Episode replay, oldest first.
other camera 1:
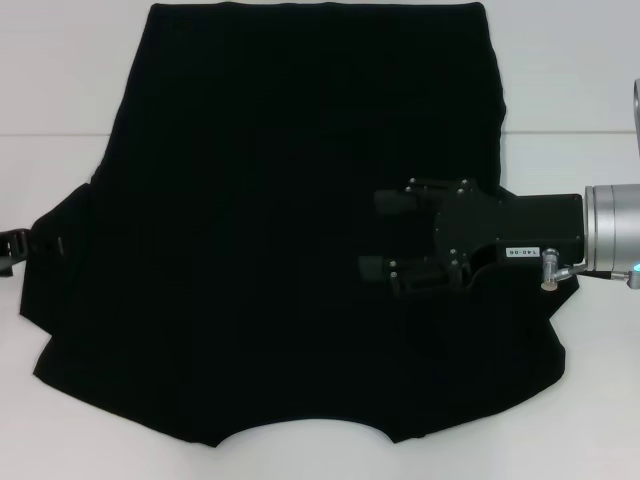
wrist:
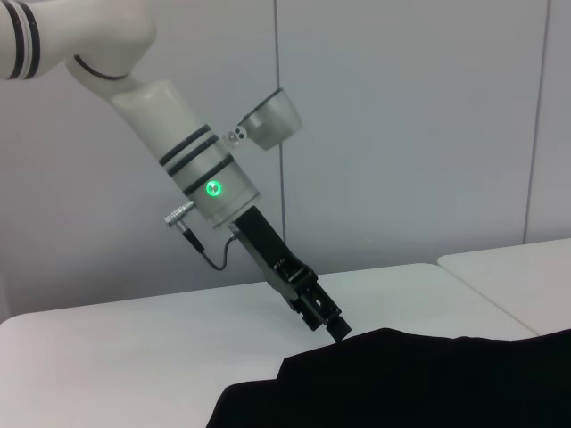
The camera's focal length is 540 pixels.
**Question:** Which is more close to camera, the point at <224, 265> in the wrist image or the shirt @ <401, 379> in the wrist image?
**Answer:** shirt @ <401, 379> in the wrist image

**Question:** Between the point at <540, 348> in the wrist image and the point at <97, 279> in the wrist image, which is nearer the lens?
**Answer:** point at <540, 348> in the wrist image

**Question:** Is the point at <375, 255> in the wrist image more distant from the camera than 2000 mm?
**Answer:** no

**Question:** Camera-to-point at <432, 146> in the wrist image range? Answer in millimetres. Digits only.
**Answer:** 818

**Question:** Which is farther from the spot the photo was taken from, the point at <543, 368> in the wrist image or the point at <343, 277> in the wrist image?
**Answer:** point at <343, 277> in the wrist image

